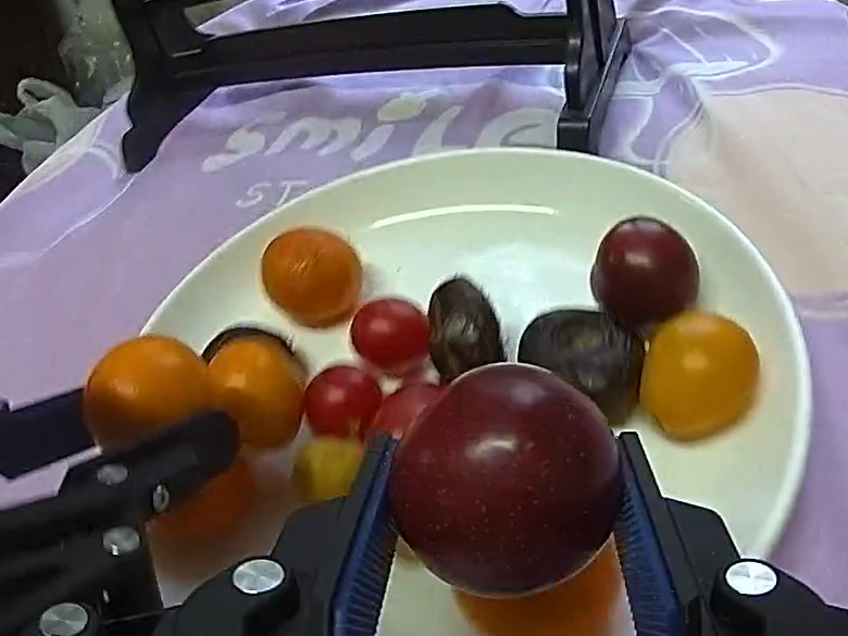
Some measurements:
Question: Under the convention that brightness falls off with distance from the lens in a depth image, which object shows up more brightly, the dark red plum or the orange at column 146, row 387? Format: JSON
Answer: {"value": "the dark red plum"}

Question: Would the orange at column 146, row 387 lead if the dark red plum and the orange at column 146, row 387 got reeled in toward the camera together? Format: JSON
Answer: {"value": "no"}

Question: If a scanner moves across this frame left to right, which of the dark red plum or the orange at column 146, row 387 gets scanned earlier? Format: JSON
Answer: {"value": "the orange"}

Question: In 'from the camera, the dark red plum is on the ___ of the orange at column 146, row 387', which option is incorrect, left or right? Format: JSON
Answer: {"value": "left"}

